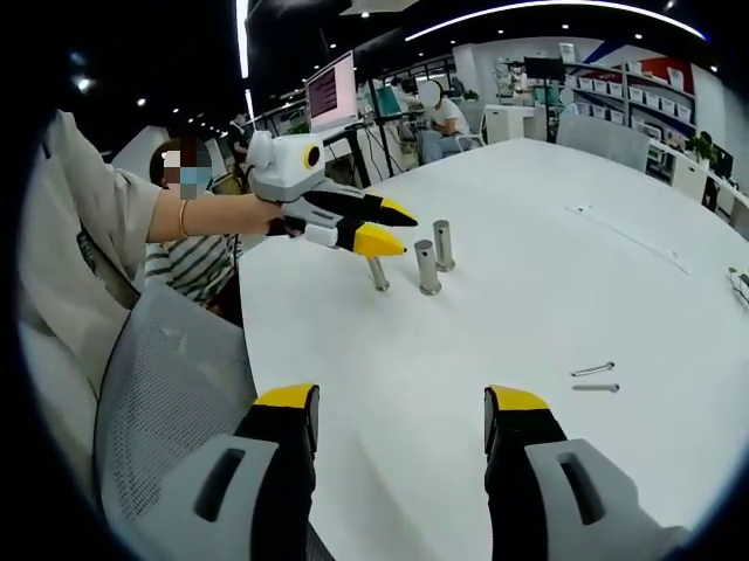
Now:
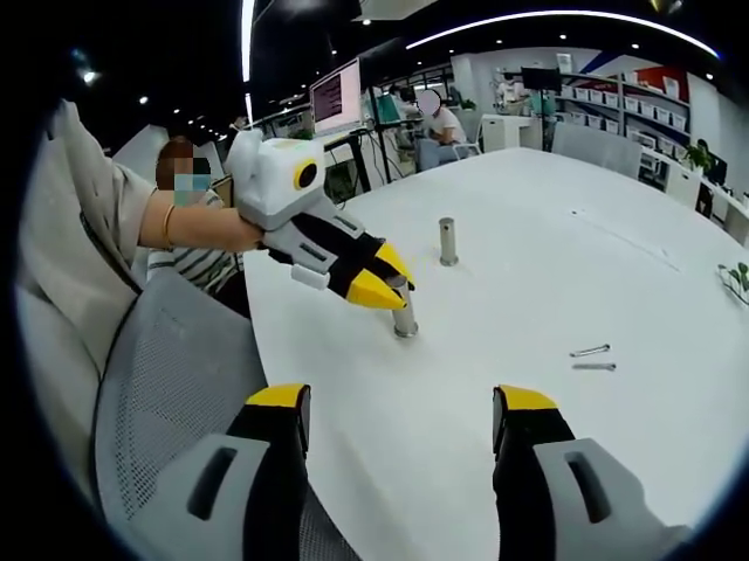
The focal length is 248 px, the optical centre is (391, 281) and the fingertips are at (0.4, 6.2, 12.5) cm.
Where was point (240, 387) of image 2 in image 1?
[235, 402]
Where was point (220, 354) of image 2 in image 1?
[213, 368]
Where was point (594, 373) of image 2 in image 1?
[596, 394]
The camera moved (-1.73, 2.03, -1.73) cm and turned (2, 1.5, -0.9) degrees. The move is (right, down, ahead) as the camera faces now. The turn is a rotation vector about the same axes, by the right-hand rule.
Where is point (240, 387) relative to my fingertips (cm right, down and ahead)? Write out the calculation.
Same point in image 1: (235, 402)
Lens distortion: too large to triangulate
Depth: about 22.6 cm
Right of the camera: about -17.3 cm
Down from the camera: about 12.2 cm
Offset = (right, down, depth) - fingertips = (-17.3, 12.2, 22.6) - (0.4, 6.2, 12.5) = (-17.7, 6.0, 10.1) cm
Would closing now pinch that exact spot? no
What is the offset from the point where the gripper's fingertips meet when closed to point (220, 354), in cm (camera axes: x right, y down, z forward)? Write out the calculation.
Same point in image 1: (213, 368)
Lens distortion: too large to triangulate
Depth: about 23.4 cm
Right of the camera: about -20.4 cm
Down from the camera: about 8.7 cm
Offset = (right, down, depth) - fingertips = (-20.4, 8.7, 23.4) - (0.4, 6.2, 12.5) = (-20.8, 2.5, 10.9) cm
Would closing now pinch that exact spot? no
